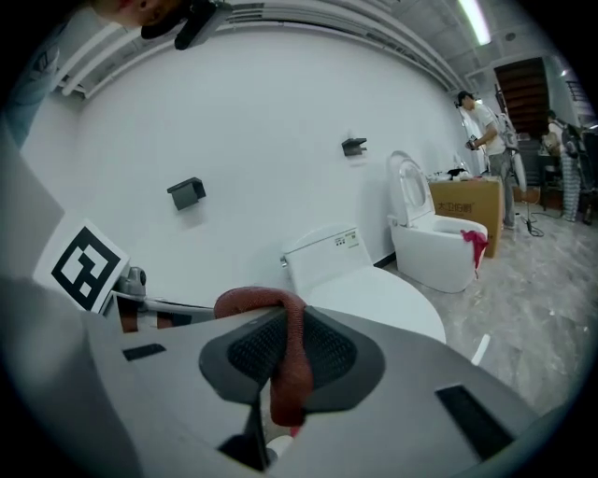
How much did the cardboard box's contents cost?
I can't tell from the photo what the contents of the box cost.

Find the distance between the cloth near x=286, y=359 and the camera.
Approximately 9.0 cm.

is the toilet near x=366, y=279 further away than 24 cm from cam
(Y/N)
Y.

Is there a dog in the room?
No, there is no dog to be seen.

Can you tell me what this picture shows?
A wide-angle view from a gripper holding a reddish-brown cloth-like item shows two white toilets by a white wall, with a cardboard box and people in the background.

